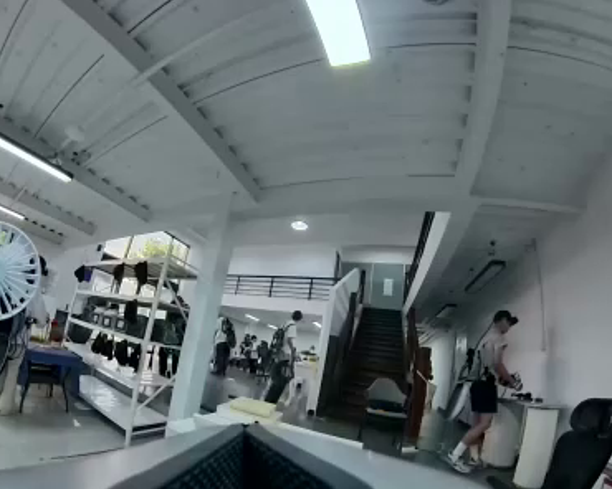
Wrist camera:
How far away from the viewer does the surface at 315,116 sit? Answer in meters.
1.894 meters
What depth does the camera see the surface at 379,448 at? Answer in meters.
2.196 meters
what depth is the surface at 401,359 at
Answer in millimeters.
4864 millimeters
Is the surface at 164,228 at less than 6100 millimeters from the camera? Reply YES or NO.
YES
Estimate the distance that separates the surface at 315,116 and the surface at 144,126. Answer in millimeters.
1490 millimeters
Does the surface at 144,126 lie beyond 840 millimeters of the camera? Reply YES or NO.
YES
